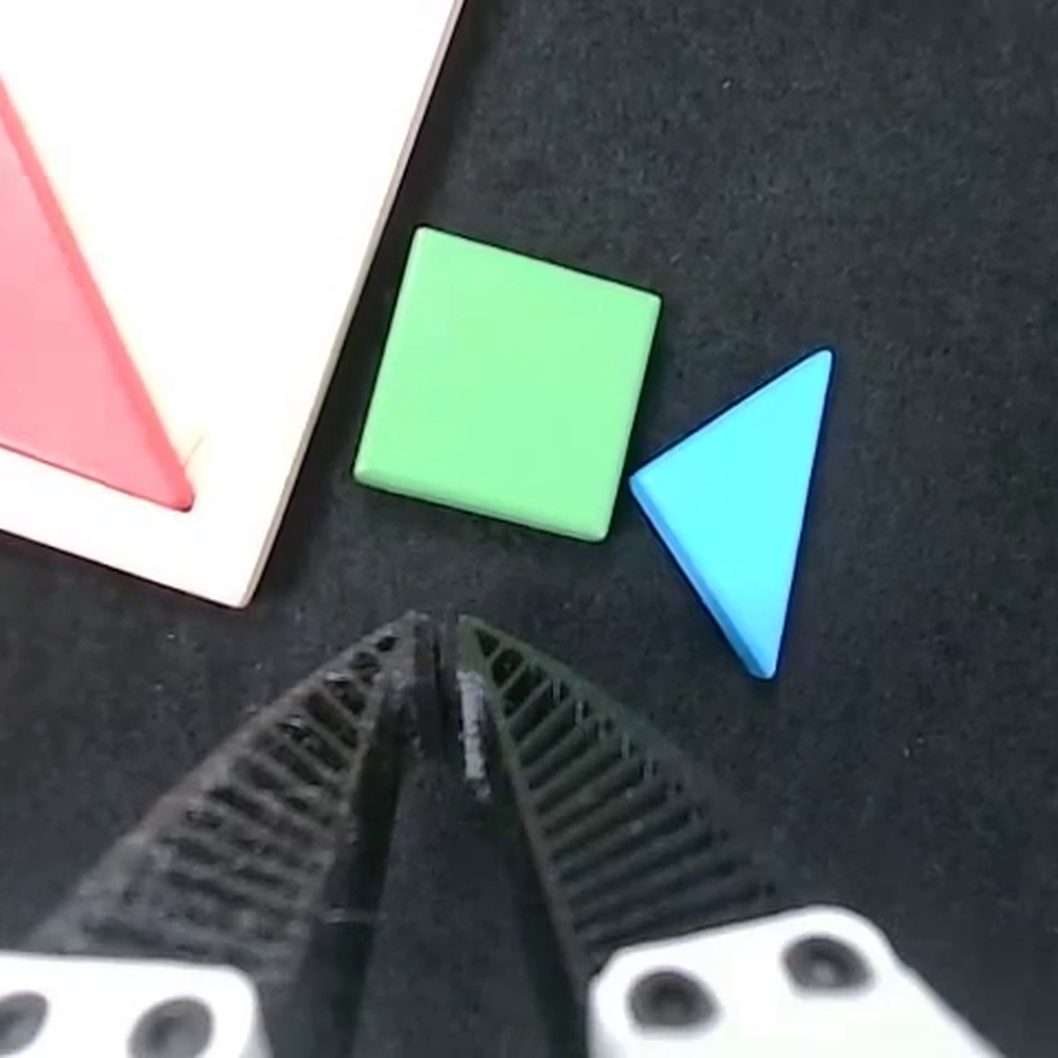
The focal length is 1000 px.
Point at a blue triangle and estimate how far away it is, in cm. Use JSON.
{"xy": [721, 494], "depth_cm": 14.6}
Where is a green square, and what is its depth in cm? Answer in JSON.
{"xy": [516, 353], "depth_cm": 14.2}
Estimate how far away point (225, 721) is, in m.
0.144
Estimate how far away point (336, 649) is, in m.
0.146
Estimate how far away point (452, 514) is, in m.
0.149
